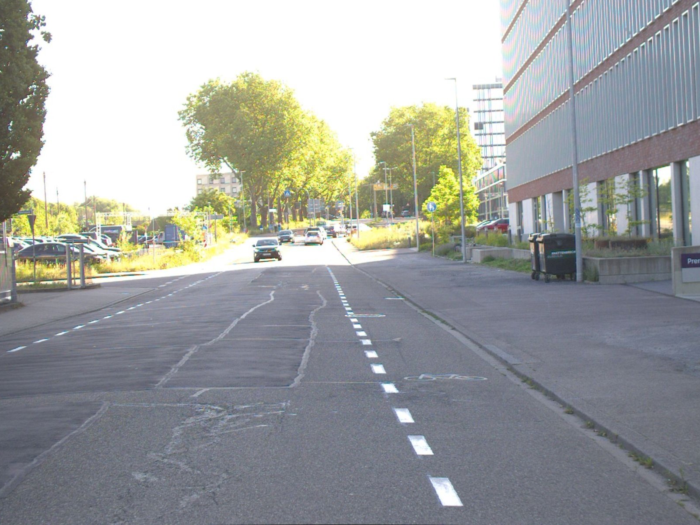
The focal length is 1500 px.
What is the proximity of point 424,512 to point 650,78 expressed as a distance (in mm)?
42187

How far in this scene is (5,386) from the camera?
15928 millimetres

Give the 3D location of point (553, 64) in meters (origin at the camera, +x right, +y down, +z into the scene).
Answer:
(10.58, -10.26, 78.22)

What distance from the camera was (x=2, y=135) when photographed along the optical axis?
52.7 m

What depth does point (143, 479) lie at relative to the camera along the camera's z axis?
941 cm

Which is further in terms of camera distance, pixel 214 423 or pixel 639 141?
pixel 639 141

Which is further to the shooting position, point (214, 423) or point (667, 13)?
point (667, 13)

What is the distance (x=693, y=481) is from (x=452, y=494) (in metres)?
1.58

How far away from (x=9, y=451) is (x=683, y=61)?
116 ft

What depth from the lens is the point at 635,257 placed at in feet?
126

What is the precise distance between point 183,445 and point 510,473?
101 inches

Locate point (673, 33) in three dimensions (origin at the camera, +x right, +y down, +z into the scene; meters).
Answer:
(9.60, -6.76, 44.58)

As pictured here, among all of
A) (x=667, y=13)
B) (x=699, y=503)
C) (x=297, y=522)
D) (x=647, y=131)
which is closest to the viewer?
(x=297, y=522)

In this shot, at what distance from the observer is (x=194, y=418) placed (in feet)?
41.6

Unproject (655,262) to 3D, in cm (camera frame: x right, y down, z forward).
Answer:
(780, -1, 3843)

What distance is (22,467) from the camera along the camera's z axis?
9.97 m

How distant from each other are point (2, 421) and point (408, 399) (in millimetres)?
3702

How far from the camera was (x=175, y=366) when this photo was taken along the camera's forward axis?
56.4ft

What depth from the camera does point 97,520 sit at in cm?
802

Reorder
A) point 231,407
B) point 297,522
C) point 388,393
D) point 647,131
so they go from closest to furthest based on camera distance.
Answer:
point 297,522 → point 231,407 → point 388,393 → point 647,131

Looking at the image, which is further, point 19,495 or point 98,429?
point 98,429

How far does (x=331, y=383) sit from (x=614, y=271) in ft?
79.2

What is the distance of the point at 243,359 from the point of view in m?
17.8
